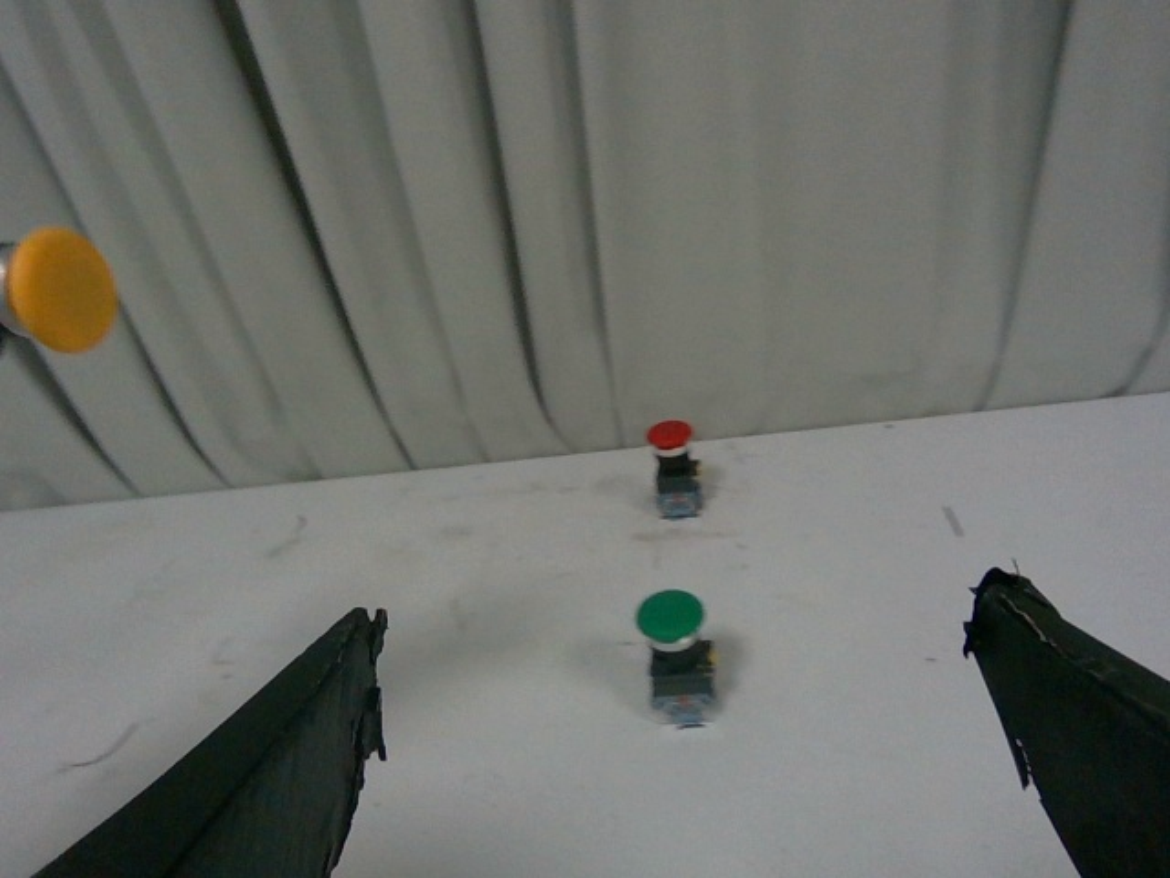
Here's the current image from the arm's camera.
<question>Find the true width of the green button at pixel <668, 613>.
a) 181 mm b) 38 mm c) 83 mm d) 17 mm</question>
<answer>b</answer>
